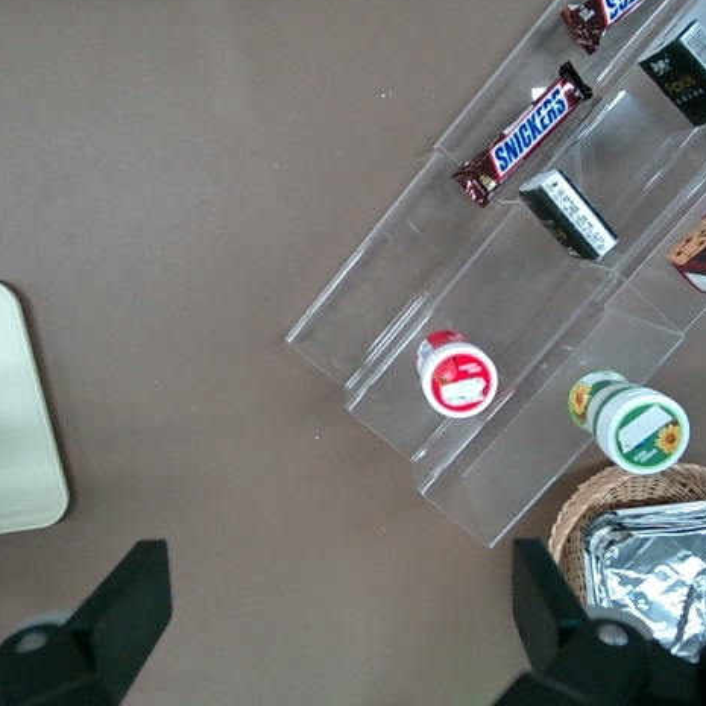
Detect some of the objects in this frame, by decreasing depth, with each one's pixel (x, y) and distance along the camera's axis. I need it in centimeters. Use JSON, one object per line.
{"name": "chocolate bar", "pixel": [480, 176], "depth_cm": 51.5}
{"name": "chocolate bar", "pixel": [559, 205], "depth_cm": 42.5}

